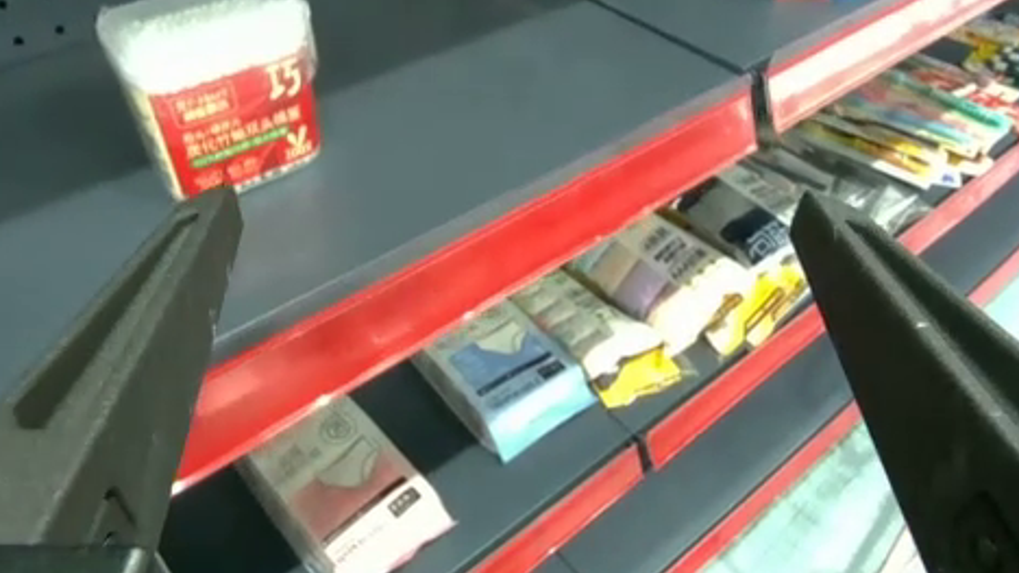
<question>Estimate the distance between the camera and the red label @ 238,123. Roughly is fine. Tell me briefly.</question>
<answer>Estimated at 35 cm.</answer>
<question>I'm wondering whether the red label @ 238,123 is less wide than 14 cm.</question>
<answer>Yes.</answer>
